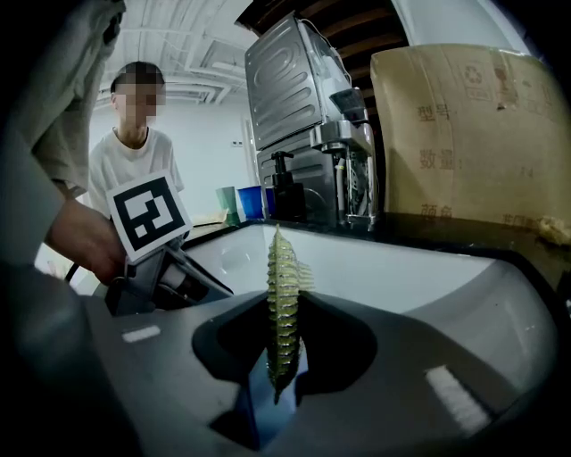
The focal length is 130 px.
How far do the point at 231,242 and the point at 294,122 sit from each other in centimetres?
58.7

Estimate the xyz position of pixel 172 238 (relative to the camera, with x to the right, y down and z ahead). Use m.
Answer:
(-0.102, 0.013, 0.096)

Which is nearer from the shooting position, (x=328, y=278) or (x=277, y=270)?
(x=277, y=270)

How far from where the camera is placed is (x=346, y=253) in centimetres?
18.3

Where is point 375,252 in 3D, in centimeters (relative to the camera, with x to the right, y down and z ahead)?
(10.9, 3.6, 15.3)

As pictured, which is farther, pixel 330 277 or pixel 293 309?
pixel 330 277

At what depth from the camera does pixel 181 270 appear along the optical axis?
0.112m

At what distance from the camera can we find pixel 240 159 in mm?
2111

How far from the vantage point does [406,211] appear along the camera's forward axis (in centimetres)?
19.8

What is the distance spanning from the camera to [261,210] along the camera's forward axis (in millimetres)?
362

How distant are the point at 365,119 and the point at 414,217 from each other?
173 mm

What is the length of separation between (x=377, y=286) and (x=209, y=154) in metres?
2.346

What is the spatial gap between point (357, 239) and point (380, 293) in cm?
8.3

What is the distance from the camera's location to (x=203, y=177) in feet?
5.664

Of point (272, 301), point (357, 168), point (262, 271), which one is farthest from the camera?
point (262, 271)

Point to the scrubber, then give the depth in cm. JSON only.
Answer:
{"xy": [282, 286], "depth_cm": 8.0}

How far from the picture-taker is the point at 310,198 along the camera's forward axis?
0.620 metres

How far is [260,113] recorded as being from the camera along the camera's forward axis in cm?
63.3
